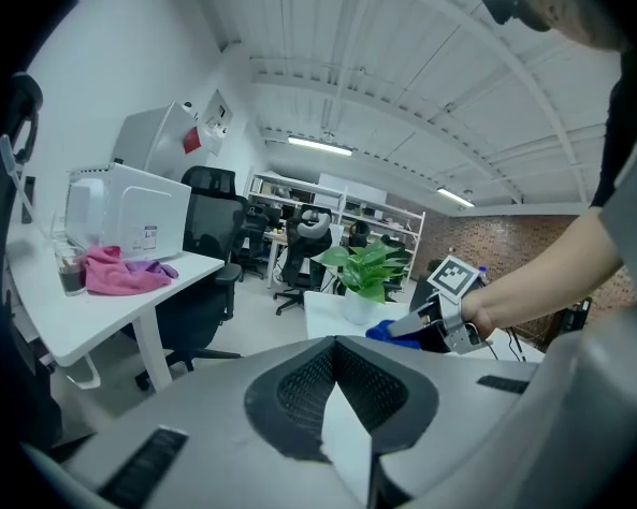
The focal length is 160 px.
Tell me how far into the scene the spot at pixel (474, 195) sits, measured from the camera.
3.04 m.
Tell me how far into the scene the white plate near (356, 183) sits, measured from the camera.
Can't see any white plate.
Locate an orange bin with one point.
Can't see any orange bin.
